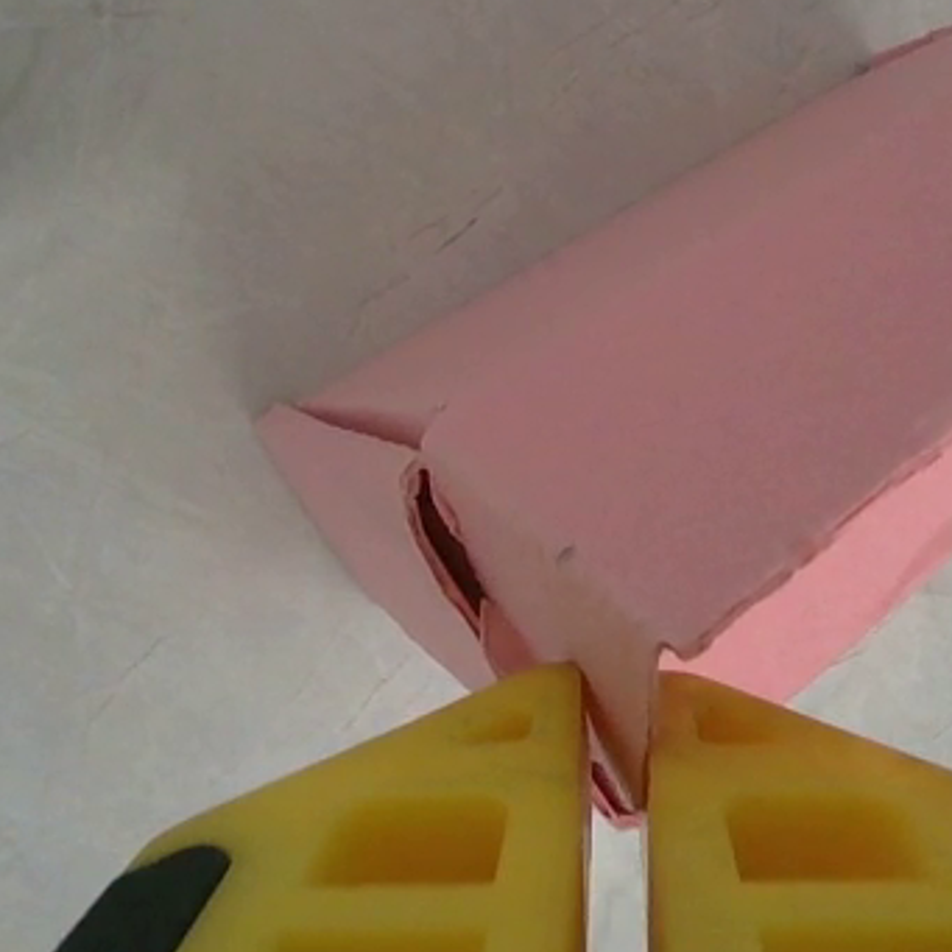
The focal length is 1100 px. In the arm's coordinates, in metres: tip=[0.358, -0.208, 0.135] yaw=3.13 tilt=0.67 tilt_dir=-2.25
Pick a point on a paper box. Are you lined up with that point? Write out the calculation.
Paper box: at (704, 439)
Going straight down, the gripper lands at: (338, 553)
Error right in the picture ≈ 0.005 m
Error up in the picture ≈ 0.025 m
Picture right, in the arm's axes = (cos(yaw), sin(yaw)) = (cos(3.13), sin(3.13)) = (-1.000, 0.012)
Picture up, in the arm's axes = (-sin(yaw), cos(yaw)) = (-0.012, -1.000)
Move = error right * picture right + error up * picture up = 0.005 * (-1.000, 0.012) + 0.025 * (-0.012, -1.000) = (-0.005, -0.025) m
Target = tip + move = (0.358, -0.208) + (-0.005, -0.025) = (0.353, -0.233) m
Length of the move = sqrt((-0.005)^2 + (-0.025)^2) = 0.025 m
Lined up (within 0.02 m)? 0.025 >= 0.02, so no
